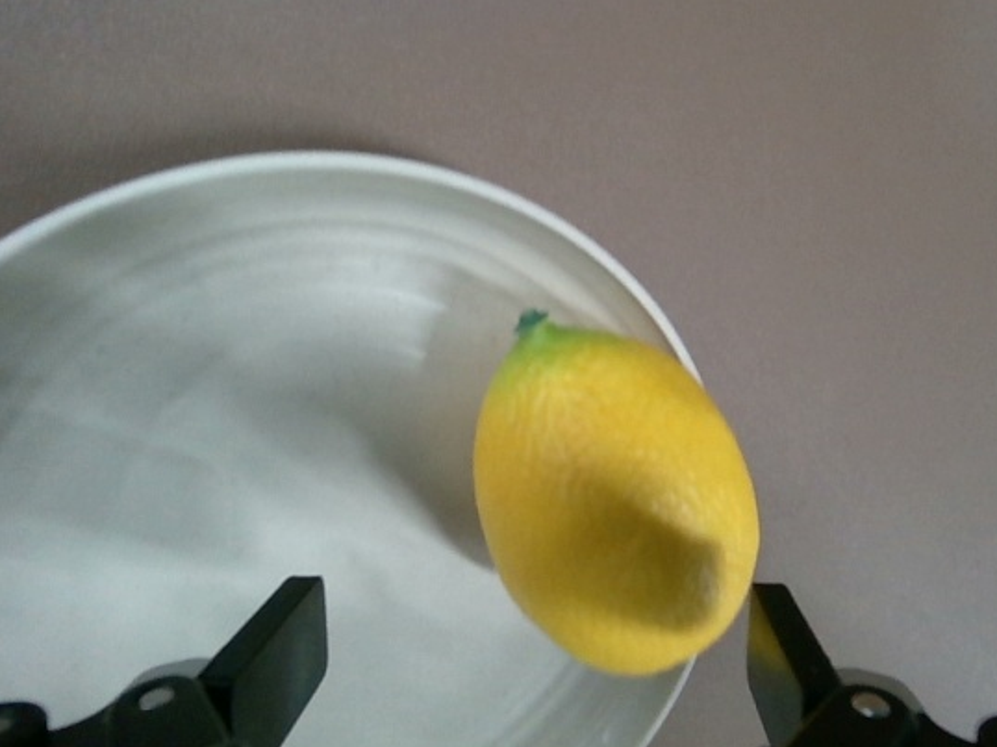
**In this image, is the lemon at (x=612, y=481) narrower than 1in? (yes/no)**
No.

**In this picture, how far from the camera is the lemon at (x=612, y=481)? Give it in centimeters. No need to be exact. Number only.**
14

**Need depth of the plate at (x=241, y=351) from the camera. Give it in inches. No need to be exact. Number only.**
6

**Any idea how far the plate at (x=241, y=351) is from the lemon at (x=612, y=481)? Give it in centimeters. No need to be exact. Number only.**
8

